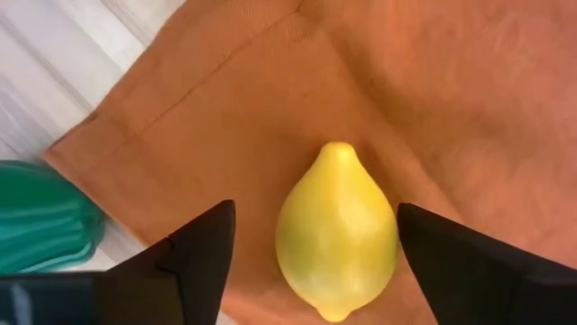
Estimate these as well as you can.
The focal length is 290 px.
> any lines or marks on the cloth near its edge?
Yes, a stitched hem line runs along near the cloth's edge.
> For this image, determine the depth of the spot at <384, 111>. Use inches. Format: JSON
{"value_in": 4.4}
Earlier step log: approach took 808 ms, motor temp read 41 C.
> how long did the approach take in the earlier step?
808 ms
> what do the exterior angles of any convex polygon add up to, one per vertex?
They always add up to 360 degrees.
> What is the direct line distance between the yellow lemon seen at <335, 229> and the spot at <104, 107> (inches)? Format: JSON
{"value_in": 4.3}
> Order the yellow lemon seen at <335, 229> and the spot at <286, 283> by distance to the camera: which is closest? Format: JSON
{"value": "yellow lemon seen at <335, 229>"}
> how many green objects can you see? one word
One
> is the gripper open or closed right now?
Open, around the fruit
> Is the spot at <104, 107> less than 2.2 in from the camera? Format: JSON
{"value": false}
